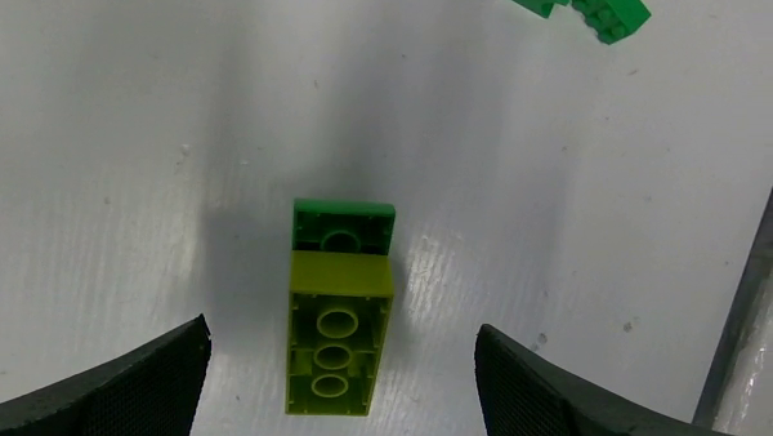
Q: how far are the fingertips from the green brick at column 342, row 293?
0.012m.
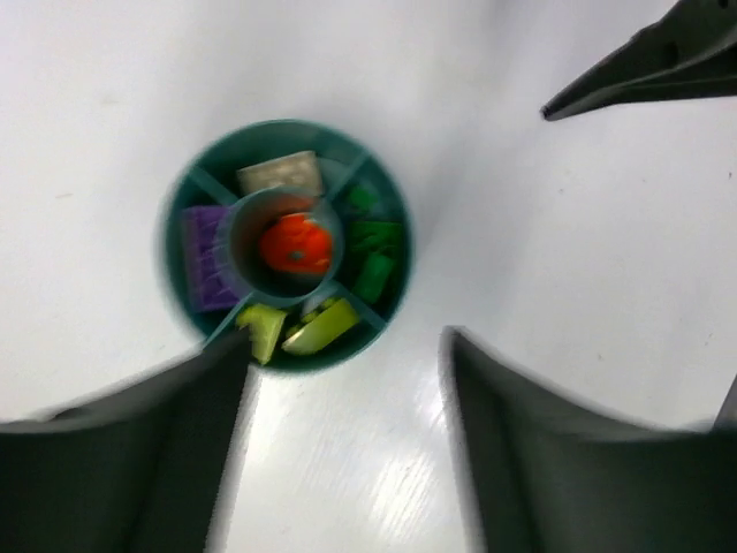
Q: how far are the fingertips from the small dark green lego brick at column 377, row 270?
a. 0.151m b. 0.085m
a.
